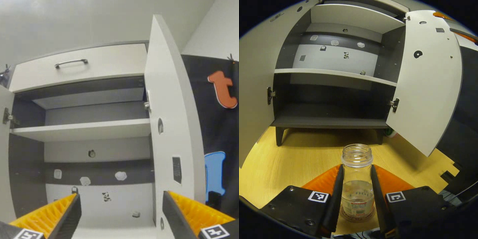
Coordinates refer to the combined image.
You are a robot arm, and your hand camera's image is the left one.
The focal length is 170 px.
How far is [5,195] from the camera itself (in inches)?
14.51

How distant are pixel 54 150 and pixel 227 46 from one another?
1690 mm

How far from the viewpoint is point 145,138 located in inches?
29.47

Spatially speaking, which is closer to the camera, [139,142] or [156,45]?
[156,45]

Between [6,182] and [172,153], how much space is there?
0.506 meters

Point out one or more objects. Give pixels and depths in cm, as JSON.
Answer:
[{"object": "handle", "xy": [71, 62], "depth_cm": 51.2}, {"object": "cabinet", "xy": [83, 129], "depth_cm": 47.7}]

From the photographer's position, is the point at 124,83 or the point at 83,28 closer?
the point at 124,83

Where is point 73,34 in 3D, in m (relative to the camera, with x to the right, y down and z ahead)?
(-0.541, -1.150, 1.616)

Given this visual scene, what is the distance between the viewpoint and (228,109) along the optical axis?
80.2 cm

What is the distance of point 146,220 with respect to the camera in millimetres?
638

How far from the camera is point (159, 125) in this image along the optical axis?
32.3 cm

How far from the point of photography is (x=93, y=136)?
63.1 centimetres

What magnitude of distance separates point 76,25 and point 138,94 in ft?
4.859

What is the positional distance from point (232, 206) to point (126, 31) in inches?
85.74

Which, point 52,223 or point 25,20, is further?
point 25,20

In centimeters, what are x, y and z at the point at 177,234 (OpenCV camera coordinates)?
(4.4, 9.6, 8.6)

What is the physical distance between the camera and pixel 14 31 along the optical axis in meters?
1.312

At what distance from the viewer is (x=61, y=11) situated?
4.084 ft
